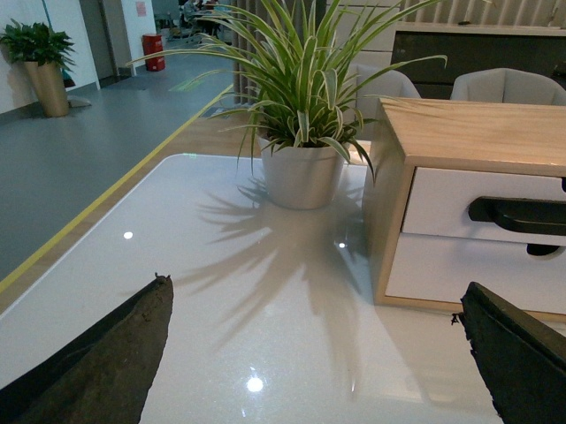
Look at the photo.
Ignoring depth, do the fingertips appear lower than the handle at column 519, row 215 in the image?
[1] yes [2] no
1

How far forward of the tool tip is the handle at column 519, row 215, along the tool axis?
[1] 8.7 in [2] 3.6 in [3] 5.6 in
1

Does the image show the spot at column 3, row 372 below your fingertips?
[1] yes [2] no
1

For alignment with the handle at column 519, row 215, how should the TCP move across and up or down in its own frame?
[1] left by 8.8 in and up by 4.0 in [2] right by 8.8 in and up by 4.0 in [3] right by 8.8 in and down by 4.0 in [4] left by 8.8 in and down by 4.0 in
3

